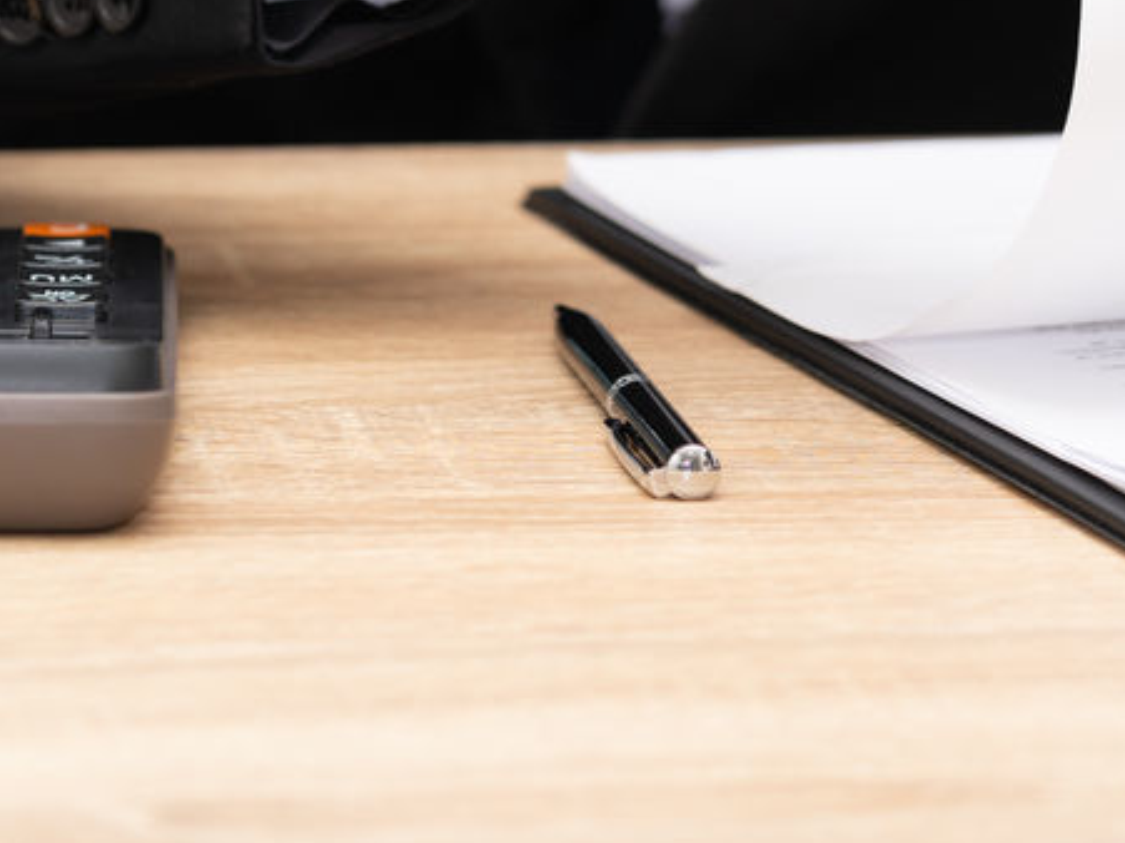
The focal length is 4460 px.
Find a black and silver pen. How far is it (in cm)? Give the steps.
Pixel: (634, 410)
Edge pixels: (555, 305), (702, 500)
Size in pixels = √((702 − 555)² + (500 − 305)²) = 244 px
Real size ≈ 4.3 cm
Depth = focal length × real size / size in pixels = 4460 × 4.3 / 244 = 78.6 cm
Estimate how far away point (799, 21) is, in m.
1.26
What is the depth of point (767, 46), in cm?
125.6
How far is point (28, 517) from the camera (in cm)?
74.4
